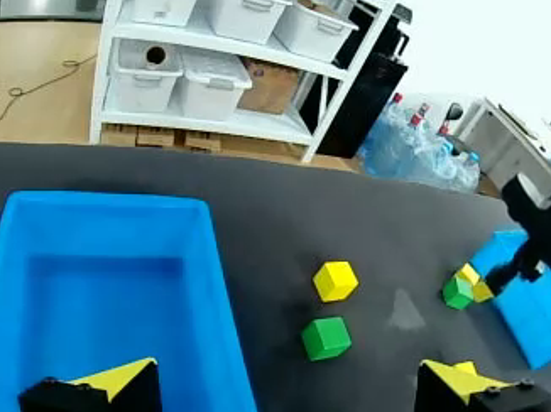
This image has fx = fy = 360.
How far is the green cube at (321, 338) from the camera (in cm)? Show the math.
Actual size ≈ 4.0 cm
Edge pixels: (305, 344), (347, 331)
Apparent size = √((347 - 305)² + (344 - 331)²) = 44 px
Distance = focal length × actual size / apparent size = 360 × 4.0 / 44 = 32.7 cm
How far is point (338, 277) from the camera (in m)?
0.36
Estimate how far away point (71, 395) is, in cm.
6.6
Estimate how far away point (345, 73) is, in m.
1.57
